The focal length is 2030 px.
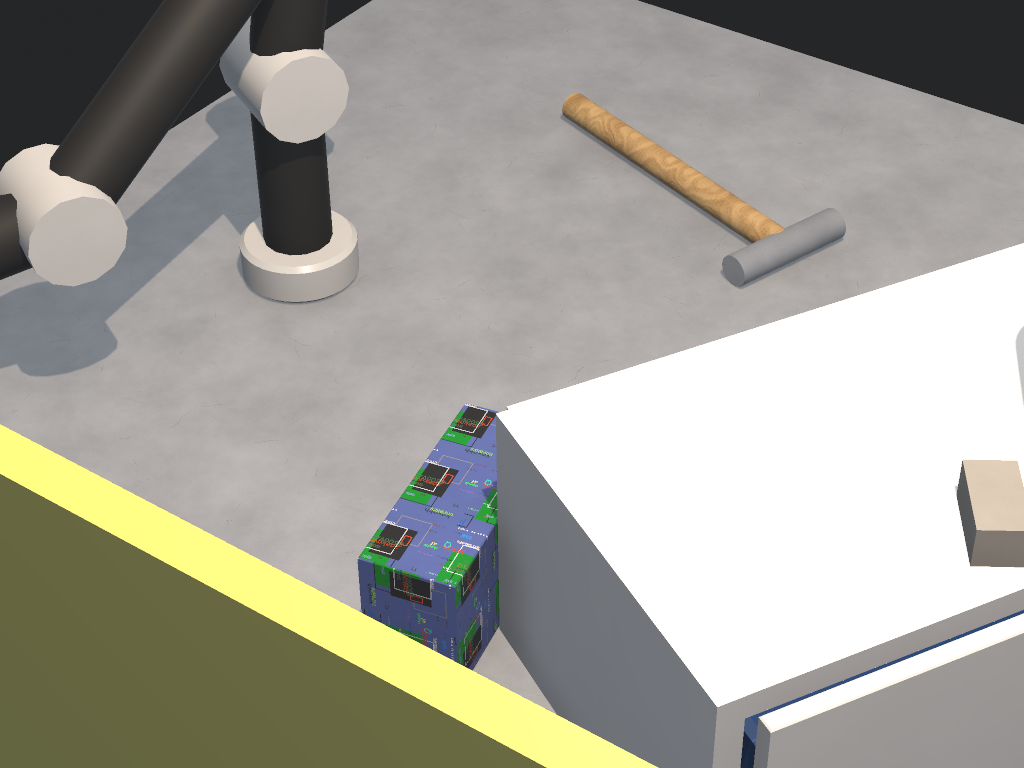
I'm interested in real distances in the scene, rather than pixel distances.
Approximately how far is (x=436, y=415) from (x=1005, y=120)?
2.092ft

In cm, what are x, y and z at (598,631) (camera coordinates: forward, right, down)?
(115.6, 4.9, 14.1)

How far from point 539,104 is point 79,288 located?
46.1 cm

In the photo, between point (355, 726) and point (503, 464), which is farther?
point (503, 464)

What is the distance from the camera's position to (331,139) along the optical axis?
1.791 meters

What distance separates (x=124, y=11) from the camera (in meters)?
3.579

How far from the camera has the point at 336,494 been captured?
1.428 metres

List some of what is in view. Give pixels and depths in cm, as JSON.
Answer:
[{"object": "block", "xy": [992, 512], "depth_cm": 110.0}, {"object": "hammer", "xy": [712, 198], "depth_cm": 167.4}]

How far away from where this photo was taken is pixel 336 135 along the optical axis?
5.894ft

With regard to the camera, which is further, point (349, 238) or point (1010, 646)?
point (349, 238)

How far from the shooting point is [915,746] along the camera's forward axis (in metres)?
1.113

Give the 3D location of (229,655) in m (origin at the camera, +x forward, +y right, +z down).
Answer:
(0.721, -0.100, 0.096)

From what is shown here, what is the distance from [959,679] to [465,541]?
31.9 cm

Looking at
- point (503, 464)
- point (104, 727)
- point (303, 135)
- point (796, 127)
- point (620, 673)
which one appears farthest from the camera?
point (796, 127)

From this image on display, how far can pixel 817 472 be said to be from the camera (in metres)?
1.167

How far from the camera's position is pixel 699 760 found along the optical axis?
1071 millimetres

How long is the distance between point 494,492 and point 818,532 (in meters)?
0.242

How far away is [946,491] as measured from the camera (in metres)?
1.154
